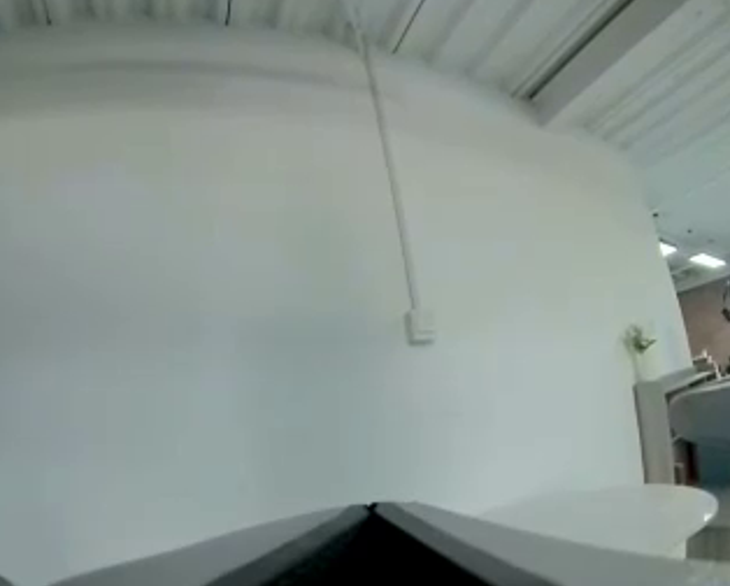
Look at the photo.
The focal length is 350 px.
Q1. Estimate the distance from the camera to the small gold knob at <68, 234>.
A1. Can't see any small gold knob

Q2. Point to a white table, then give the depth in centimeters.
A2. <610, 519>, 64 centimetres

